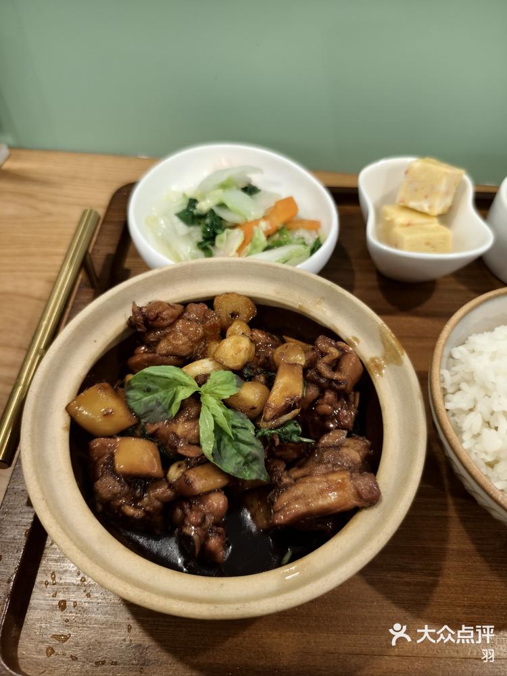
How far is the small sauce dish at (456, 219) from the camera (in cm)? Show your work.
Endpoints: (365, 233), (493, 234)
True size ≈ 9.5 cm
Apparent size = sqrt((493 - 365)^2 + (234 - 233)^2) = 128 px
Focal length ≈ 450 px
Depth = focal length * true size / apparent size = 450 * 9.5 / 128 = 33.4 cm
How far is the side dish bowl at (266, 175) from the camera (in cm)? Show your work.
Endpoints: (127, 207), (338, 215)
True size ≈ 15.2 cm
Apparent size = sqrt((338 - 127)^2 + (215 - 207)^2) = 211 px
Depth = focal length * true size / apparent size = 450 * 15.2 / 211 = 32.4 cm
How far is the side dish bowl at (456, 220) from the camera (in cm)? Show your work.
Endpoints: (365, 233), (493, 233)
True size ≈ 9.4 cm
Apparent size = 493 - 365 = 128 px
Depth = focal length * true size / apparent size = 450 * 9.4 / 128 = 33.0 cm
